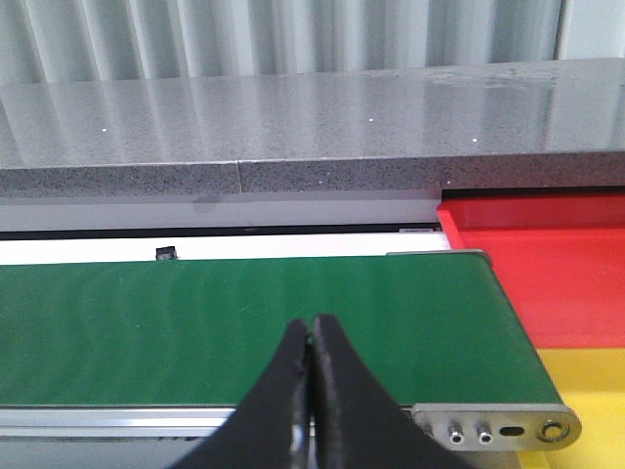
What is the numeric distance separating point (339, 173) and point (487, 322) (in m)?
0.26

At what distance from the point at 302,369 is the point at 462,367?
0.20 m

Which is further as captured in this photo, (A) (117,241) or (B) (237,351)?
(A) (117,241)

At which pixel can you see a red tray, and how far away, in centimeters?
(548, 264), 47.0 centimeters

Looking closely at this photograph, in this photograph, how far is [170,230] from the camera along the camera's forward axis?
1.940ft

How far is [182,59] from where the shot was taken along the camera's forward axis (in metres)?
1.02

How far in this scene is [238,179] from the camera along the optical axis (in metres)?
0.53

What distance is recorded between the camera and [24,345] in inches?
12.08

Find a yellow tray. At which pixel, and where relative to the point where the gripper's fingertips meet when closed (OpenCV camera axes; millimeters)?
(591, 392), offset (186, 82, 209)

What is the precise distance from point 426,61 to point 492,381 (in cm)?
82.8

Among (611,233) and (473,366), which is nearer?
(473,366)

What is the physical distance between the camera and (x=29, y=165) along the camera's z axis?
1.812 ft

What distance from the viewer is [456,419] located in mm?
239

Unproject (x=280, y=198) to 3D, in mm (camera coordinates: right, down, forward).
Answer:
(-33, -28, 554)

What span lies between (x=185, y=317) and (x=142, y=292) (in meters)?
0.05

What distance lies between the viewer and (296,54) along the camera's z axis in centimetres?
95.0

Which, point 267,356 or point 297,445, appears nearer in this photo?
point 297,445

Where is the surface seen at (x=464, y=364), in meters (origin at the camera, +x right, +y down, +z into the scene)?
(0.085, 0.078, 0.266)

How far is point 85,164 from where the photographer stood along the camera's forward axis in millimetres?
543
